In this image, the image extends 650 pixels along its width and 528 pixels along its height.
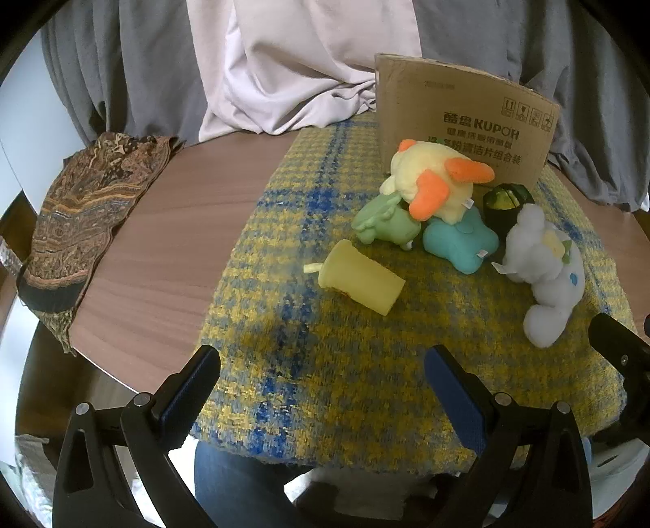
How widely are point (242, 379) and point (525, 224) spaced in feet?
0.82

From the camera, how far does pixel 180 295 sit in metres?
0.22

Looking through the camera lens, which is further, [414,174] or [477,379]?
[414,174]

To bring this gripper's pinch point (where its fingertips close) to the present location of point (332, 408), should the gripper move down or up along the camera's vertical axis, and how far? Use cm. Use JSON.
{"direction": "down", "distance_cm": 5.2}

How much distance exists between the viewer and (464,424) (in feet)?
0.21

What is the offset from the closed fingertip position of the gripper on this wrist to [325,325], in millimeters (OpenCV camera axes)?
(3, 2, 52)

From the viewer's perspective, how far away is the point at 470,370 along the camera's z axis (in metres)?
0.15

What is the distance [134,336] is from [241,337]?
0.13 meters

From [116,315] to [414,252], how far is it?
33.0 centimetres

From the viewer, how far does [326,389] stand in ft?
0.50

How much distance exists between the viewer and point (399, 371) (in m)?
0.15

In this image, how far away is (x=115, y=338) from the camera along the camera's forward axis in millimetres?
197

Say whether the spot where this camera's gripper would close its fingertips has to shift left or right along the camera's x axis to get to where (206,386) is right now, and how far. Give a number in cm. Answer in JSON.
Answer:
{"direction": "left", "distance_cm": 4.7}

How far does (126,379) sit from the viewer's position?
0.555ft

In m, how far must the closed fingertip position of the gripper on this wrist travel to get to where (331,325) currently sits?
0.05

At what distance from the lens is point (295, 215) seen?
261mm

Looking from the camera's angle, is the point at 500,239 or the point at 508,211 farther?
the point at 500,239

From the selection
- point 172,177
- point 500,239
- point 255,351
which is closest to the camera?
point 255,351

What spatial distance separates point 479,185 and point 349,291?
0.25 meters

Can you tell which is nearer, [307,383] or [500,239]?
[307,383]

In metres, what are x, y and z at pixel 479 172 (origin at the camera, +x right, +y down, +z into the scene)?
(0.116, -0.075, 0.144)

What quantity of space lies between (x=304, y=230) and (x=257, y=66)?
1.166ft

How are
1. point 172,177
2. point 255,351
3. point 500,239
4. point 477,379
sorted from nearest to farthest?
point 477,379 → point 255,351 → point 500,239 → point 172,177

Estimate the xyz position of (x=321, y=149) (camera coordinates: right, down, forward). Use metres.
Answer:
(0.000, -0.198, 0.358)

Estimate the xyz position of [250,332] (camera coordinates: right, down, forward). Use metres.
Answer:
(-0.054, 0.044, 0.184)

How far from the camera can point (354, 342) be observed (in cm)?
17.1

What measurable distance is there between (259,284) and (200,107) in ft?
1.92
